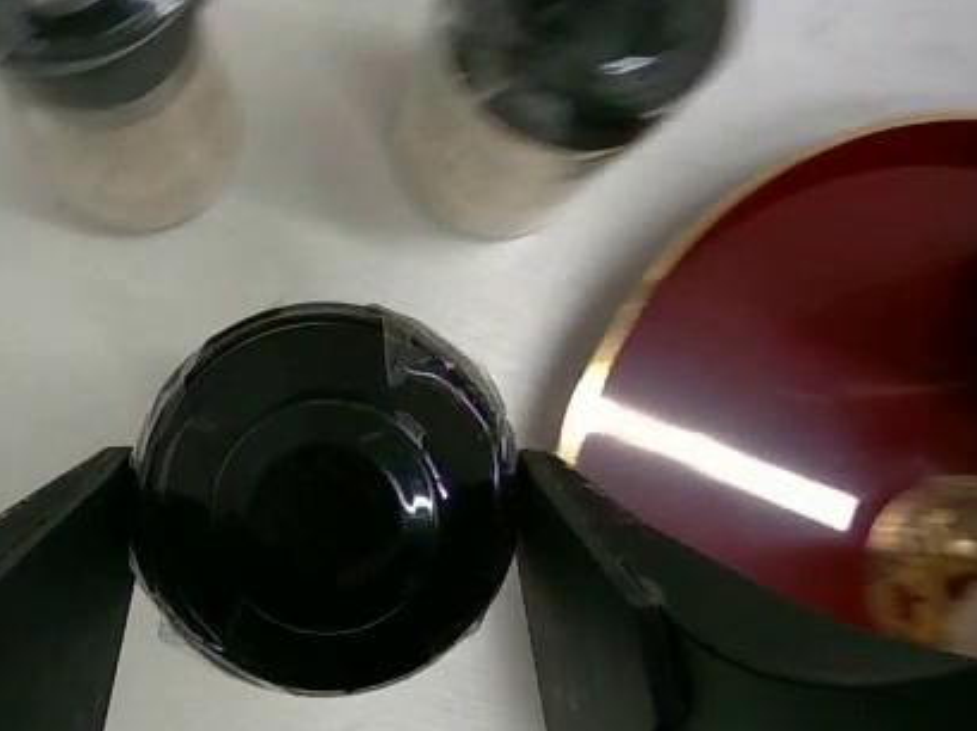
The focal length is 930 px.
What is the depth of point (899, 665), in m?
0.063
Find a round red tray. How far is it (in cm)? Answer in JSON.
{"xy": [796, 369], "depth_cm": 30.4}
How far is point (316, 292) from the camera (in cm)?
29.3
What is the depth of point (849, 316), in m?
0.307
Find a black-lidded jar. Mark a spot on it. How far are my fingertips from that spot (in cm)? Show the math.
Where the fingertips would meet: pixel (327, 473), depth ≈ 14.9 cm
Black-lidded jar: pixel (323, 541), depth ≈ 13.3 cm
Ahead = object depth − fingertip depth = 13.3 − 14.9 = -1.6 cm
Right of the fingertips ≈ 0.0 cm
Down from the fingertips ≈ 0.8 cm
Total distance = √(ahead² + right² + down²) = √((-1.6)² + 0.0² + 0.8²) = 1.8 cm
